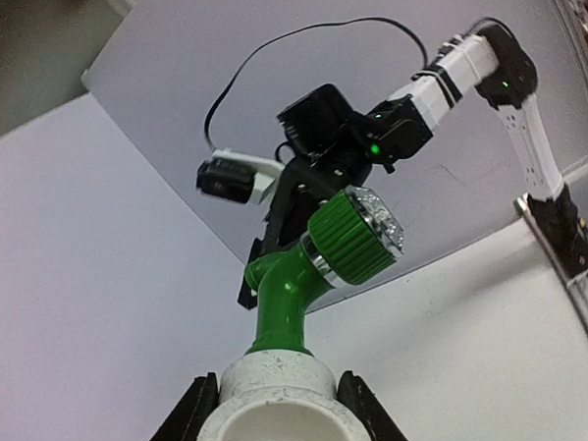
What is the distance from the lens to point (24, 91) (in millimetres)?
714

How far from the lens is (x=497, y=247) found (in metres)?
0.693

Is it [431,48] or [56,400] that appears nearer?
[56,400]

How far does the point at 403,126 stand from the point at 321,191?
0.490ft

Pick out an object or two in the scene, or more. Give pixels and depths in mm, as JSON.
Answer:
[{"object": "ribbed green knob", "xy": [347, 241], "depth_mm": 129}]

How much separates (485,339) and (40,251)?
34.58 inches

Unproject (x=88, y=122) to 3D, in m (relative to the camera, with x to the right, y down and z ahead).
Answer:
(-0.546, -0.263, 0.749)

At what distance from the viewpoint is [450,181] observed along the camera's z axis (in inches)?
28.73

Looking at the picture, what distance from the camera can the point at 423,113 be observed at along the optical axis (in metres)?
0.348

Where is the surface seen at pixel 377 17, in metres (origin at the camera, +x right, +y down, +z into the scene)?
(0.169, -0.403, 0.568)

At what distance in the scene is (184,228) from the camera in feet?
2.839

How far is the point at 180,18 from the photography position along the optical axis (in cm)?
63.6

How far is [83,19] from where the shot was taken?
0.921 metres

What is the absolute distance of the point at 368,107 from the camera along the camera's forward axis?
26.71 inches

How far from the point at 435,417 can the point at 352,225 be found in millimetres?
554

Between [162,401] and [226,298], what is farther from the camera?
[226,298]

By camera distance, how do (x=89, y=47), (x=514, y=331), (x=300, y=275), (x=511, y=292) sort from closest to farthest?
(x=300, y=275) → (x=514, y=331) → (x=511, y=292) → (x=89, y=47)

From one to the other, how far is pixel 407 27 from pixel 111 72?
0.733 m
